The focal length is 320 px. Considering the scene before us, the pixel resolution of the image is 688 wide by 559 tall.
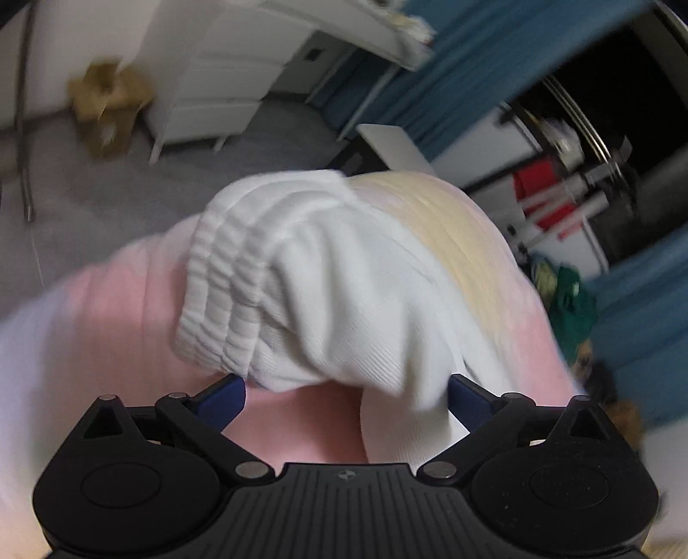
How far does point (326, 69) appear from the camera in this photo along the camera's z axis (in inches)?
64.31

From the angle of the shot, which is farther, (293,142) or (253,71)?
(293,142)

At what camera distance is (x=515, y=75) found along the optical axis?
123.1cm

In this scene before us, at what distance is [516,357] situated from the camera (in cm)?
46.5

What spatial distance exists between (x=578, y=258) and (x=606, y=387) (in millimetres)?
768

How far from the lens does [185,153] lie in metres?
1.056

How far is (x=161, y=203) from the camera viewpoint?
90.8 cm

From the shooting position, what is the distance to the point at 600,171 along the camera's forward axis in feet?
2.849

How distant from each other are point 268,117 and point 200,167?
0.650 m

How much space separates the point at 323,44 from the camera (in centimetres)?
141.0

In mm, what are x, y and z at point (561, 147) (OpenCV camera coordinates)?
(689, -472, 753)

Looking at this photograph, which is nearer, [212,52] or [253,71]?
[212,52]

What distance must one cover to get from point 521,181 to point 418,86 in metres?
0.873

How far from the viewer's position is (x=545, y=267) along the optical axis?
1433 millimetres

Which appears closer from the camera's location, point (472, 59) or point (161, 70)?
point (161, 70)

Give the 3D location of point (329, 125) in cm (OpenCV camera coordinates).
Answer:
(-9.4, -111.3, 187.1)

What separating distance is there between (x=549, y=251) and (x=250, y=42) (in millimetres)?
1807

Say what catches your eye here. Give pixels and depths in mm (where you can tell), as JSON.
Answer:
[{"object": "ribbed cuff", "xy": [224, 284]}, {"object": "cardboard box", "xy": [108, 108], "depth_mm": 653}, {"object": "white dresser", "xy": [215, 95], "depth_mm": 840}]
